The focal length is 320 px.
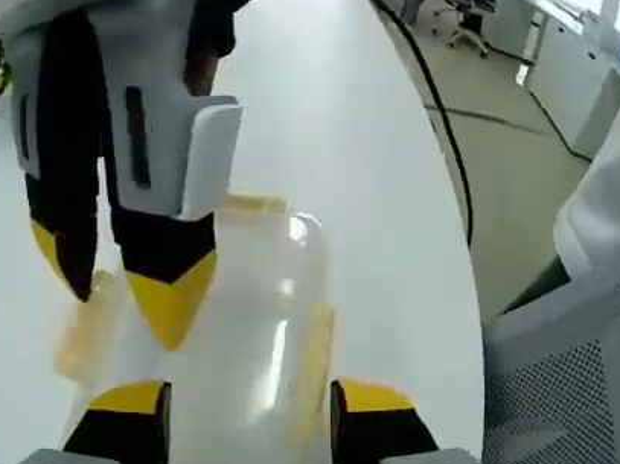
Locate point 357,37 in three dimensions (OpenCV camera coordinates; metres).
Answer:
(0.095, -0.342, 0.494)

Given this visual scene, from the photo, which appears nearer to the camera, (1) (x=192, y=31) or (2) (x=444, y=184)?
(1) (x=192, y=31)

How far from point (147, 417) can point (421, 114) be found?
394mm

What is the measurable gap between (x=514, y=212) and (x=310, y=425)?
1.514 meters

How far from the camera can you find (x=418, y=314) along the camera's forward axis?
220 mm

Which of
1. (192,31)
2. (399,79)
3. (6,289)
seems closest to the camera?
(192,31)

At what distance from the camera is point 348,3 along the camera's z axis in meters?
0.637

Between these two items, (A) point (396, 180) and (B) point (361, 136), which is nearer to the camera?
(A) point (396, 180)

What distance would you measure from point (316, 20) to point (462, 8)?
110.06 inches

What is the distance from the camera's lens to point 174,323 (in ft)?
0.334

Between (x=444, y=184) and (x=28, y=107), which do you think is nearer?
(x=28, y=107)

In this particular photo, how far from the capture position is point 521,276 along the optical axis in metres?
1.130

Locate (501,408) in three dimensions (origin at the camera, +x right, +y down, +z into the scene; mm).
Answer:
(155, 134, 190)

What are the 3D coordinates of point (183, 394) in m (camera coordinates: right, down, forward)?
(-0.078, 0.106, 0.178)

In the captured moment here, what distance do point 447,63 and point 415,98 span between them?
2.287 metres

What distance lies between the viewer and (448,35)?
2.498 meters

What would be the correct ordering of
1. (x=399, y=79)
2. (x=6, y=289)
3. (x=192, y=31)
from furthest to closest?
(x=399, y=79)
(x=6, y=289)
(x=192, y=31)

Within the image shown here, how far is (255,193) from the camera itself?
27.4 centimetres

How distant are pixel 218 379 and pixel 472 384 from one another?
17.6 centimetres

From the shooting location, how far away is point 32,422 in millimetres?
142

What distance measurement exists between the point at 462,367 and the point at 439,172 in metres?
0.188

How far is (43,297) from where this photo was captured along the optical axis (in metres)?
0.203

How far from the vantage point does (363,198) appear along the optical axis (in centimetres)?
27.8
